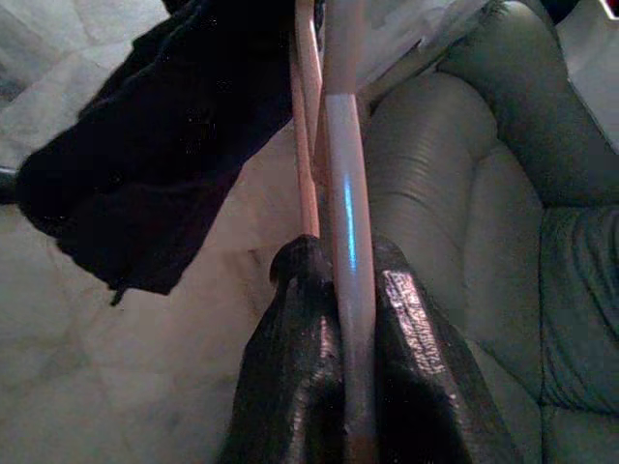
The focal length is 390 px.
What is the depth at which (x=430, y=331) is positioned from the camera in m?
0.061

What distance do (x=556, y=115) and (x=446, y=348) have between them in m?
0.951

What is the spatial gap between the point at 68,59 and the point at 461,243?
822mm

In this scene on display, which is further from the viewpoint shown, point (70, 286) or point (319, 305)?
point (70, 286)

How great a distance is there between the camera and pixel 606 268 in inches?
31.01

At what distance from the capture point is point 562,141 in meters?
0.846

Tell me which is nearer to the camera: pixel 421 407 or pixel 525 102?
pixel 421 407

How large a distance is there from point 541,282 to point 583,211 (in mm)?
249

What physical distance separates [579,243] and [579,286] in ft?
0.351

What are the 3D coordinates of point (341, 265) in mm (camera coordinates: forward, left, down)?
(67, -5, 6)

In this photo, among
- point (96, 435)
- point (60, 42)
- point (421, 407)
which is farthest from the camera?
point (60, 42)

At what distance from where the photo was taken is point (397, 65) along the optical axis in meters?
0.875

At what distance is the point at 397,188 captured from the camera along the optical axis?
642 millimetres

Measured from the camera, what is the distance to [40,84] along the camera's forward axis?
2.394ft

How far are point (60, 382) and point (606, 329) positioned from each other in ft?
3.146

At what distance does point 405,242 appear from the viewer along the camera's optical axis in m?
0.563

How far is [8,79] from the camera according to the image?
70.2 centimetres

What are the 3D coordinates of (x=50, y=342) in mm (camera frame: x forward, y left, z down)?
(613, 409, 182)

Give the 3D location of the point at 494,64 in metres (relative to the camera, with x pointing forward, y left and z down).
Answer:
(0.800, -0.381, -0.336)

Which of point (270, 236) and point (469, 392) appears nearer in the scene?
point (469, 392)

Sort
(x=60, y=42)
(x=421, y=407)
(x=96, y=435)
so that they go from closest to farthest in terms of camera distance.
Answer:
1. (x=421, y=407)
2. (x=96, y=435)
3. (x=60, y=42)

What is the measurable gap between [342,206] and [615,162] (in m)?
1.048

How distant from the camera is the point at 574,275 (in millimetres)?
810
